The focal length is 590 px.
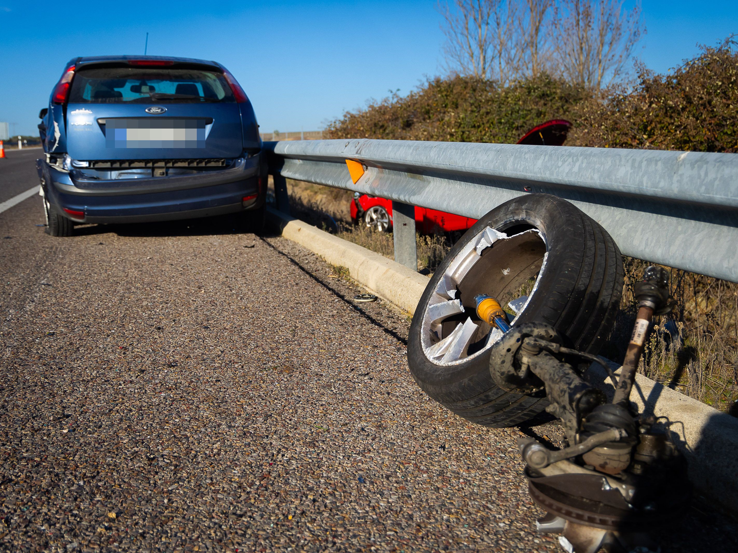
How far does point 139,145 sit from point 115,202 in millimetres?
575

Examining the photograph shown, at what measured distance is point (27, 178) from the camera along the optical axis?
1588 cm

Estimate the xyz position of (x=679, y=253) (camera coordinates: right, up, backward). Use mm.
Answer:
(1080, 79, -2067)

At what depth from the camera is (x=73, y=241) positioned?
5926 mm

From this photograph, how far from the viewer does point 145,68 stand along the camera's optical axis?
18.3 feet

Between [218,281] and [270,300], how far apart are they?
653mm

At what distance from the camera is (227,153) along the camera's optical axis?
5.57m

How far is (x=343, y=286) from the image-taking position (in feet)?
13.9

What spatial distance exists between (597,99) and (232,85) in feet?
13.7

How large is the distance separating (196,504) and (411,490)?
65 centimetres

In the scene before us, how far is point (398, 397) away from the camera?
2.47 m

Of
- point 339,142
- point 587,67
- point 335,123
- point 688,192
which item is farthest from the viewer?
point 587,67

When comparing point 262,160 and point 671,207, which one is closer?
point 671,207

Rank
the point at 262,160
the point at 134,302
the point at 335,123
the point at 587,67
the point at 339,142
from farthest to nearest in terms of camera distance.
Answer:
the point at 587,67, the point at 335,123, the point at 262,160, the point at 339,142, the point at 134,302

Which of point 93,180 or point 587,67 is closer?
point 93,180

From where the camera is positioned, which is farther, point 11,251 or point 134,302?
point 11,251

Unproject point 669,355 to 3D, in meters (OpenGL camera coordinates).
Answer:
(1.29, -0.34, -2.55)

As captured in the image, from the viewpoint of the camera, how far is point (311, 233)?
5539 mm

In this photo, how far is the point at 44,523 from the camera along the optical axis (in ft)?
5.40

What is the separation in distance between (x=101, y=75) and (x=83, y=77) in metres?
0.15

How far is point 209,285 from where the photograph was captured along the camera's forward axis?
4.19m

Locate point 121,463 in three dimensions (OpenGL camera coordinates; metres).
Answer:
(-0.82, -0.62, -1.95)

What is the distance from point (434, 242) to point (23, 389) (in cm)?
365
